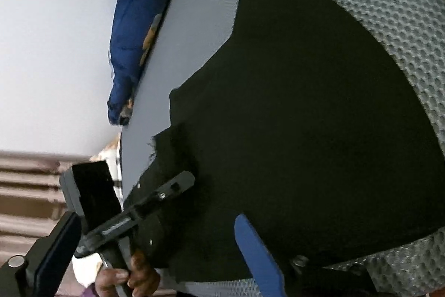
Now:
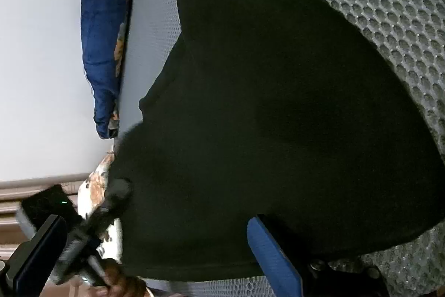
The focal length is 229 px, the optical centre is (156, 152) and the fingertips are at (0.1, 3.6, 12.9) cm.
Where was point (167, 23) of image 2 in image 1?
[208, 21]
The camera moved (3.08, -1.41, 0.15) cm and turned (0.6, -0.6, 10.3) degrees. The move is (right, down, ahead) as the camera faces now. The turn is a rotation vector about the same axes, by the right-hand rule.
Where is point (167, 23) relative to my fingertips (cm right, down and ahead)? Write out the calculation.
Same point in image 1: (208, 21)
Lens distortion: too large to triangulate
Depth by eye: about 26.4 cm
Right of the camera: about 1.4 cm
Down from the camera: about -16.8 cm
From the fingertips = (right, down, depth) - fingertips = (1.4, -16.8, 26.4) - (0.1, 3.6, 12.9) = (1.3, -20.4, 13.5) cm
Between the fingers? no
